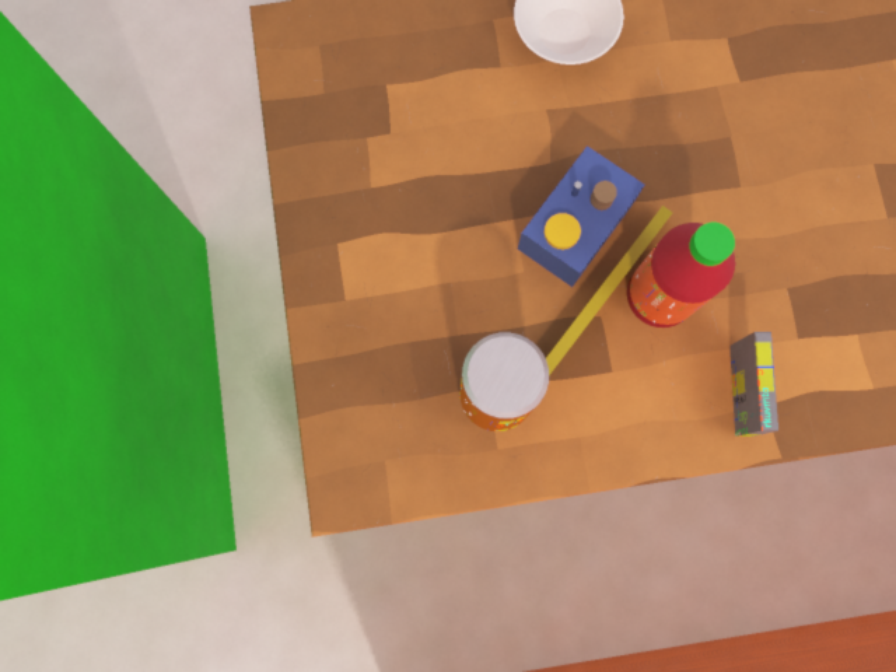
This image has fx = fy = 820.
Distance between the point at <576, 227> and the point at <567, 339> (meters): 0.099 meters
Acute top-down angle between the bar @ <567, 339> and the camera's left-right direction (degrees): 52°
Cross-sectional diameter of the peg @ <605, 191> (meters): 0.020 meters
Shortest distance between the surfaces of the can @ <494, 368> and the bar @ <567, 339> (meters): 0.005 meters
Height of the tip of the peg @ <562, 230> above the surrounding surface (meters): 0.006 meters
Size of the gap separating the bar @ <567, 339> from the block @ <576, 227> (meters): 0.021 meters
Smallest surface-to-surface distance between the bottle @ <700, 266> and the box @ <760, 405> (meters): 0.045 meters
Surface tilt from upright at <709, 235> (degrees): 90°
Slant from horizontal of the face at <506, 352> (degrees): 0°
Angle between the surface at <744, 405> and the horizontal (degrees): 90°
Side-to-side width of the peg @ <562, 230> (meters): 0.031 meters
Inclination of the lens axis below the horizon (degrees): 78°
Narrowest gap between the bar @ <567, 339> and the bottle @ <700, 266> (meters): 0.005 meters
